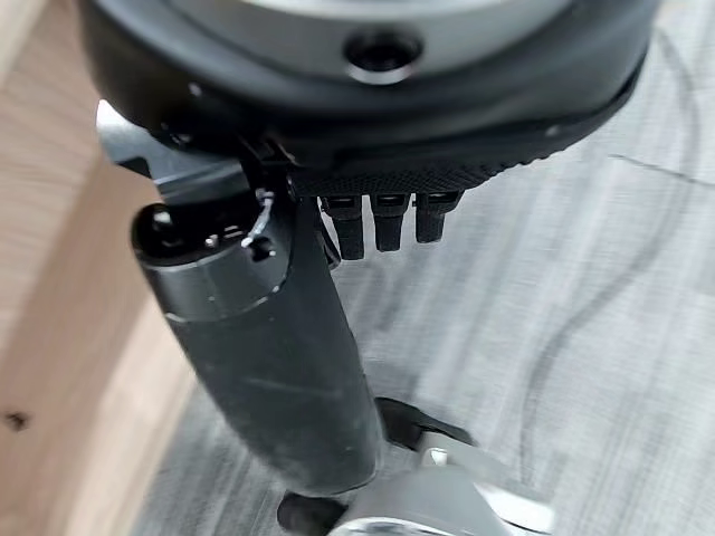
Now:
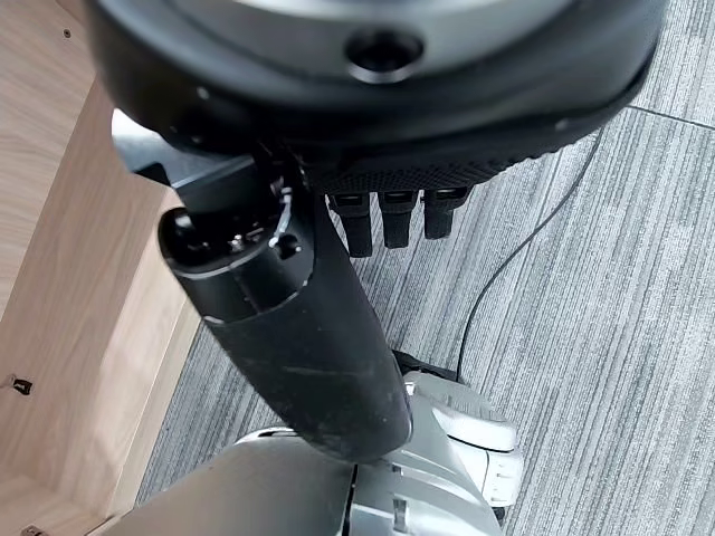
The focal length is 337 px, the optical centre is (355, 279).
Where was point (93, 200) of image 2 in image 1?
[105, 230]
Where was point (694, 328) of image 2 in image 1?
[714, 402]
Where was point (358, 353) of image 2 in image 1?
on the gripper
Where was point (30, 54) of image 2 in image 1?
[53, 85]
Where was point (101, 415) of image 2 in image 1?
[97, 457]
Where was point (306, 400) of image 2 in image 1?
on the gripper
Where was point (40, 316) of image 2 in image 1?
[41, 347]
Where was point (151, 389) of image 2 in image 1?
[151, 433]
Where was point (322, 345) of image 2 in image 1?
on the gripper
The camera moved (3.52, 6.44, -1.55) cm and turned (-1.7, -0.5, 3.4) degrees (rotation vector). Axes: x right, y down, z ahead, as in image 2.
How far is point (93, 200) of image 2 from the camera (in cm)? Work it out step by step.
Match in image 1: (105, 230)
Lens distortion: small
Without the rotation = (105, 230) rotated by (1.7, 0.5, -3.4) degrees = (106, 235)
Parallax in y = 235 − 200 = 35 px
Pixels from centre = 235 − 279 = -44 px
Depth = (focal length × move down − pixels from centre × move ahead) / parallax = (337 × 6.44 − (-44) × (-1.55)) / 35 = (2170.28 − 68.2) / 35 = 2102.08 / 35 = 60.1 cm
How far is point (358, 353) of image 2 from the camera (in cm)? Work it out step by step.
Match in image 1: it moves with the camera, so can't triangulate
Depth ≈ 9.6 cm
